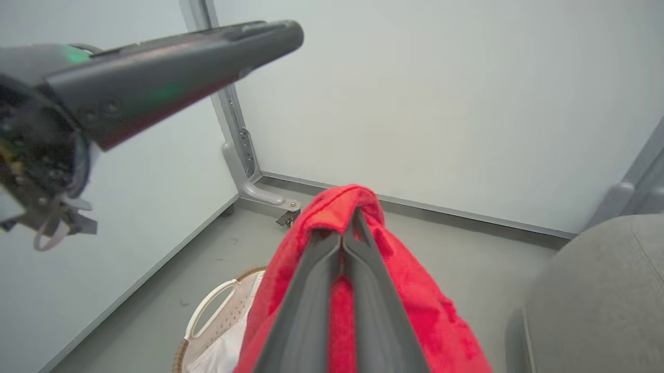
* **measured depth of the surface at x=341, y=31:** 54 centimeters.
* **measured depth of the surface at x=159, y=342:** 53 centimeters.
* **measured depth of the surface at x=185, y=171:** 62 centimeters.
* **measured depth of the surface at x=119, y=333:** 55 centimeters.
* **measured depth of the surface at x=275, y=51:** 11 centimeters.
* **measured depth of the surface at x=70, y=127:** 8 centimeters.
